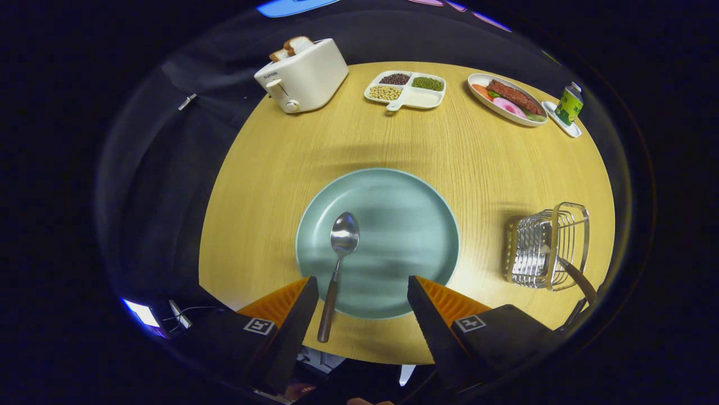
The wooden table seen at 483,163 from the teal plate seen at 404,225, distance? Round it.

About 16 cm.

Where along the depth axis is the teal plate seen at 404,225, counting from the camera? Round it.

About 23 cm.

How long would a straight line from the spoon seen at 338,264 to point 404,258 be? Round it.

About 8 cm.

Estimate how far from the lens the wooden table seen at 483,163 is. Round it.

About 23 cm.

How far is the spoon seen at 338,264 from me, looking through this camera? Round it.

About 23 cm.

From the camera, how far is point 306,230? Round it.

About 24 cm.

